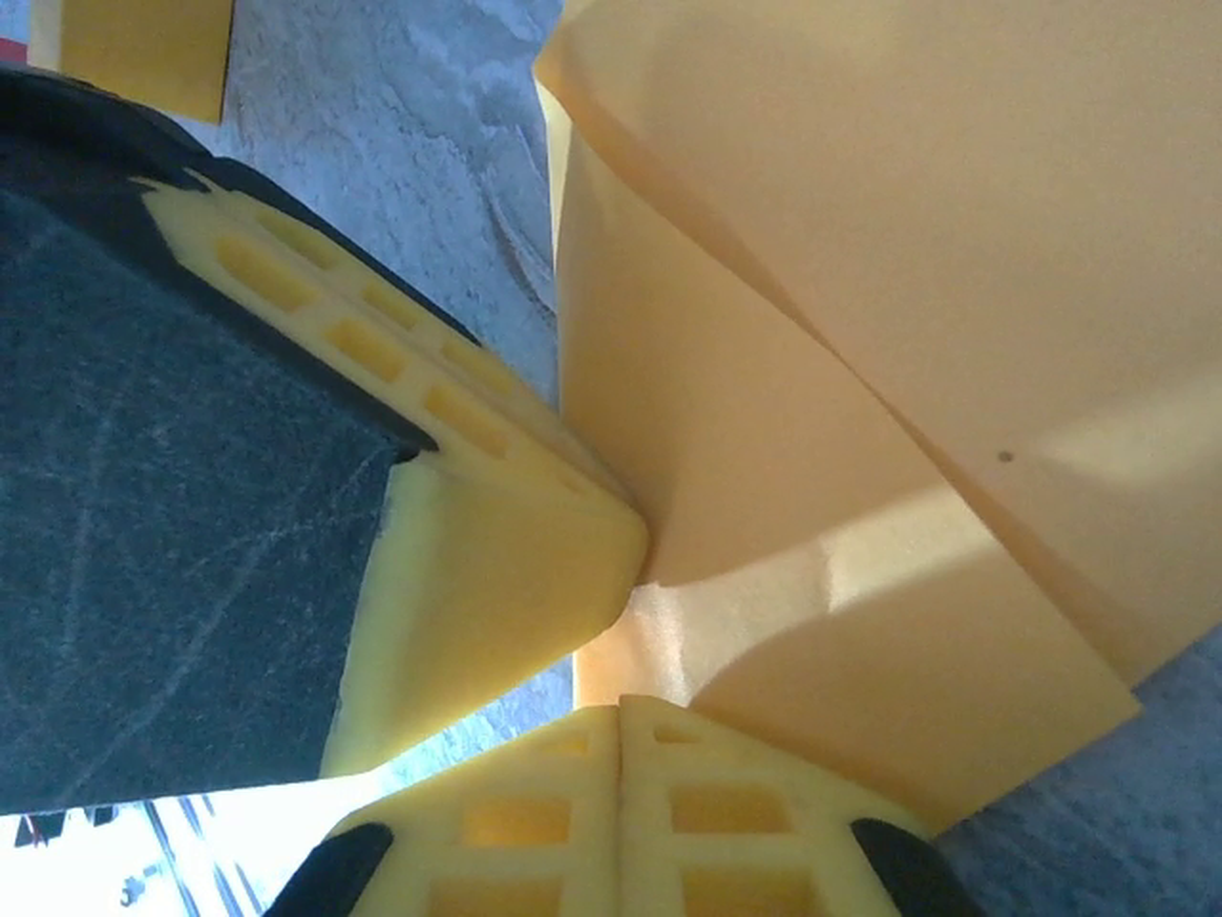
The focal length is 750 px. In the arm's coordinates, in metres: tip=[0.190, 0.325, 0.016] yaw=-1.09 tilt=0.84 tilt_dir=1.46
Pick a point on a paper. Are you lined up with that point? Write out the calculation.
Paper: at (829, 602)
Where the gripper would land if lowered vertically: (644, 731)
Error right in the image: about 0.026 m
Error up in the image: about 0.020 m
Image right, in the arm's axes = (cos(yaw), sin(yaw)) = (cos(-1.09), sin(-1.09)) = (0.462, -0.887)
Image up, in the arm's axes = (-sin(yaw), cos(yaw)) = (0.887, 0.462)
Move = error right * image right + error up * image up = 0.026 * (0.462, -0.887) + 0.020 * (0.887, 0.462) = (0.030, -0.014) m
Target = tip + move = (0.190, 0.325) + (0.030, -0.014) = (0.220, 0.311) m
Length of the move = sqrt(0.030^2 + (-0.014)^2) = 0.033 m
Lined up (within 0.02 m)? 0.033 >= 0.02, so no
